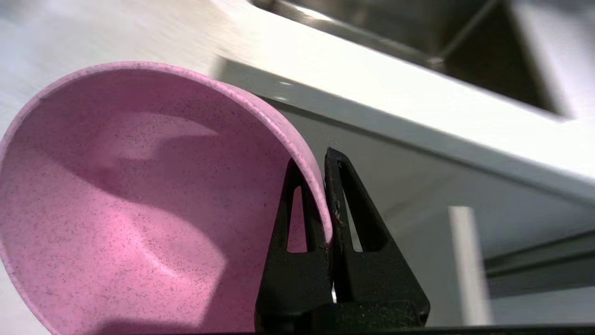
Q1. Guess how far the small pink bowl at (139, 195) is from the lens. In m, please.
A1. 0.166 m

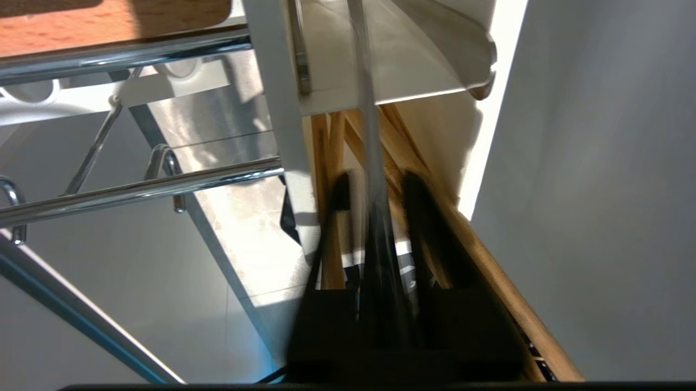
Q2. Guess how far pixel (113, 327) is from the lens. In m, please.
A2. 0.473 m

